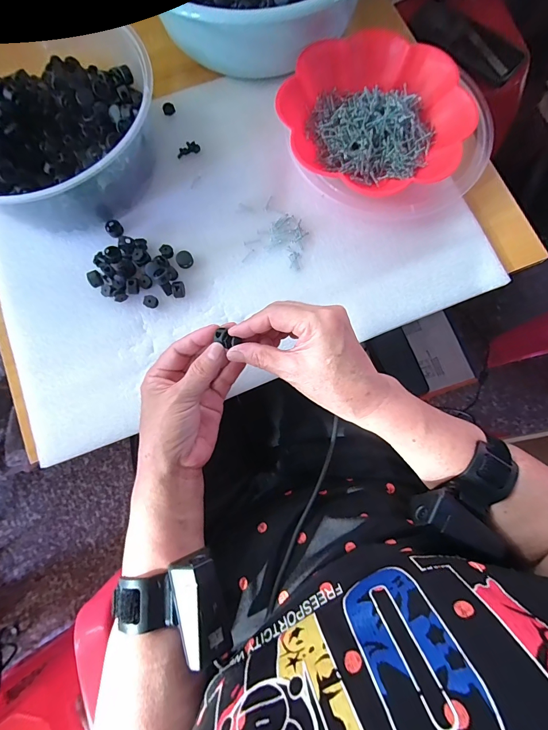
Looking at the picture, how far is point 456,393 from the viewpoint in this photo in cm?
82.0

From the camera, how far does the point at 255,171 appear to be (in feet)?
1.340

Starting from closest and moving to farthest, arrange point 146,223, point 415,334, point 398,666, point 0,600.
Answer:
point 398,666 < point 146,223 < point 415,334 < point 0,600

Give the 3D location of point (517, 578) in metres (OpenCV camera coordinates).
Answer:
(0.153, 0.134, 0.216)

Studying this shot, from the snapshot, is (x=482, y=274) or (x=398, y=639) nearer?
(x=398, y=639)

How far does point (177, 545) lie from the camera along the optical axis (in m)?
0.283

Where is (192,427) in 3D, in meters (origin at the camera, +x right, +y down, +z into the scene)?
(-0.070, 0.054, 0.294)

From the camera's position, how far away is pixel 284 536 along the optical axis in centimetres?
31.7

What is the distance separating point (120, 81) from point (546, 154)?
0.803 metres

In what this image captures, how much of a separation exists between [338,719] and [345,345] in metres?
0.212

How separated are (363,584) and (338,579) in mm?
32

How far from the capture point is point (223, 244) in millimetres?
391

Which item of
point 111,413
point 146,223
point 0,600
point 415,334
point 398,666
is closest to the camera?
point 398,666

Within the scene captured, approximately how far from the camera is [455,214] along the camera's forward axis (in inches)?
15.53

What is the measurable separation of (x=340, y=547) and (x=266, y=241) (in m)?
0.318

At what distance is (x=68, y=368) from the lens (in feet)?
1.204

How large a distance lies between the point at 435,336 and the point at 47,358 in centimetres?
63.4

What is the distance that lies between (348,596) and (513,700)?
0.093 m

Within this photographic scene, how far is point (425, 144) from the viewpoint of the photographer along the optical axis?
393 mm

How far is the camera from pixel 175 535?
0.929 feet

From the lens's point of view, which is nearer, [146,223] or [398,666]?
[398,666]

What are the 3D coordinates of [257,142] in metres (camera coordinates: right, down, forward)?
(-0.020, -0.267, 0.411)

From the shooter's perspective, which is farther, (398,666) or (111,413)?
(111,413)
